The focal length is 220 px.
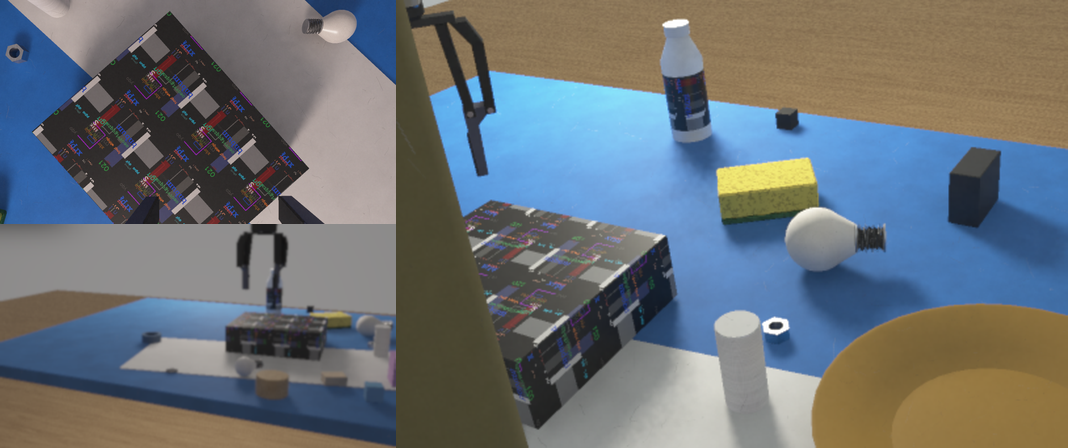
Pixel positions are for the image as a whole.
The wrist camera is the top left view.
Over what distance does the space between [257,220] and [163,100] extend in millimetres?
191

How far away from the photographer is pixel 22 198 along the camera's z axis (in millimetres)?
276

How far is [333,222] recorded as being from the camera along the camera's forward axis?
27.9 centimetres

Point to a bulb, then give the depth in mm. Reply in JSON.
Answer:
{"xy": [332, 26], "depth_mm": 250}

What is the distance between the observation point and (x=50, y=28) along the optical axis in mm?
275

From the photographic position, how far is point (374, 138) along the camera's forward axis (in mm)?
281

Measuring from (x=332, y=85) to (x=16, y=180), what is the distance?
41.0 cm

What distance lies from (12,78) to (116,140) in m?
0.176

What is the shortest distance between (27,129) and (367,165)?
0.425 metres

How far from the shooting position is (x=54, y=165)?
276 mm

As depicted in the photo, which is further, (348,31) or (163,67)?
(348,31)

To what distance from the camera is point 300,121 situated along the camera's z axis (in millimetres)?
280

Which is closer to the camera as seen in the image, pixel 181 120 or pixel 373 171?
pixel 181 120

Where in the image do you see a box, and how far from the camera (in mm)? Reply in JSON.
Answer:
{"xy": [170, 136], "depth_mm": 217}

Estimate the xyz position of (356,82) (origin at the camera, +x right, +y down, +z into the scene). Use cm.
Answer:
(19.9, -3.7, 28.1)

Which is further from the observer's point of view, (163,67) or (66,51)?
(66,51)

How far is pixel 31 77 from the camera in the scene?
0.908 feet

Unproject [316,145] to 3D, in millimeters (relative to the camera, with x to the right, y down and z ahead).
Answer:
(148, 42, 280)

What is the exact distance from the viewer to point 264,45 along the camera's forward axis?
0.917 feet

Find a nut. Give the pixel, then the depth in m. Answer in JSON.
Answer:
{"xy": [14, 51], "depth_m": 0.272}
